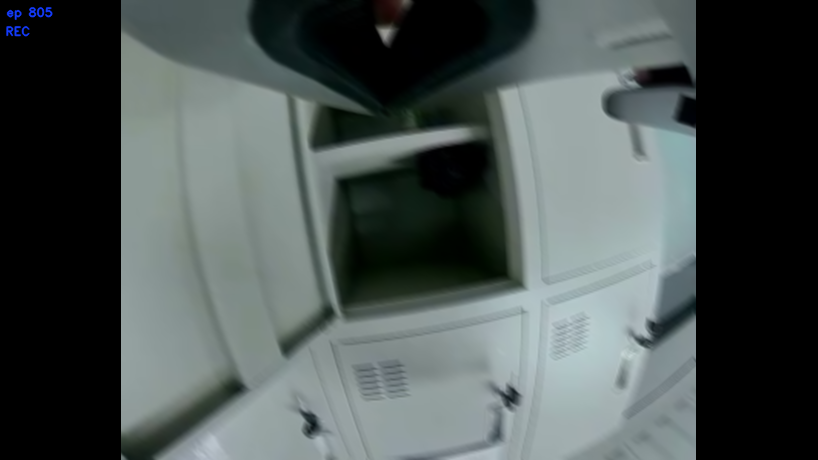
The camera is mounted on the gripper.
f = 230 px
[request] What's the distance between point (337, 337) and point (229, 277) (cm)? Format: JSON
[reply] {"result_cm": 17.1}
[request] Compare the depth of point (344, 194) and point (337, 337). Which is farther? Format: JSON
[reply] {"result": "point (344, 194)"}
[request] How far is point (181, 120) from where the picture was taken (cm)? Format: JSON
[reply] {"result_cm": 11.2}
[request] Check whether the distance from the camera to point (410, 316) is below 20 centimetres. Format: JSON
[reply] {"result": false}
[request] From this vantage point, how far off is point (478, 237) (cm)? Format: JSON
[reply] {"result_cm": 51.4}
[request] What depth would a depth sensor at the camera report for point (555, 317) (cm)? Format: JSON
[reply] {"result_cm": 29.8}
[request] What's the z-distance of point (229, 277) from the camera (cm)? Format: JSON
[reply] {"result_cm": 14.4}
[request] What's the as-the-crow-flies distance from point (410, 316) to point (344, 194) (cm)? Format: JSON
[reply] {"result_cm": 37.6}
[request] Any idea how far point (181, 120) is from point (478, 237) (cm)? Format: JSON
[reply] {"result_cm": 52.2}
